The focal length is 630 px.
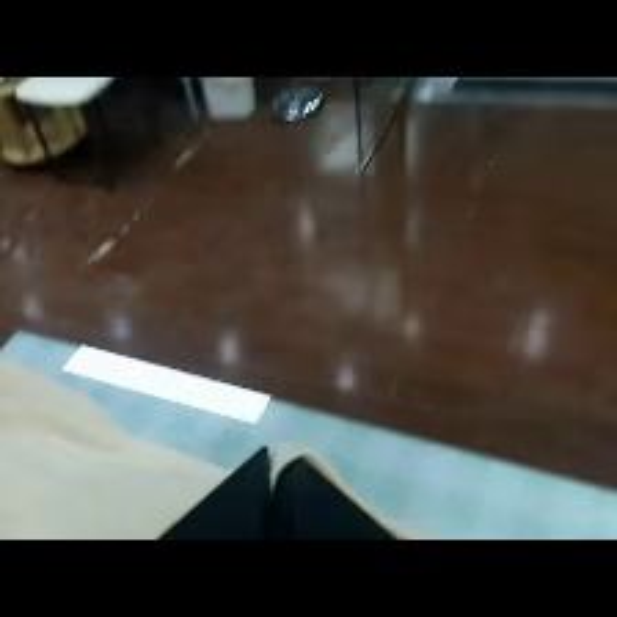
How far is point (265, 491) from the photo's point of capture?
16.4 centimetres

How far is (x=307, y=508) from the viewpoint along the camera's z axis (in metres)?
0.147

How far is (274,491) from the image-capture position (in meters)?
0.178

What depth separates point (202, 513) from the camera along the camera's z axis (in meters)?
0.143

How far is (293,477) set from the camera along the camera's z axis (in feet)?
0.551

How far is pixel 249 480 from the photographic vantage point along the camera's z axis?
0.165 meters
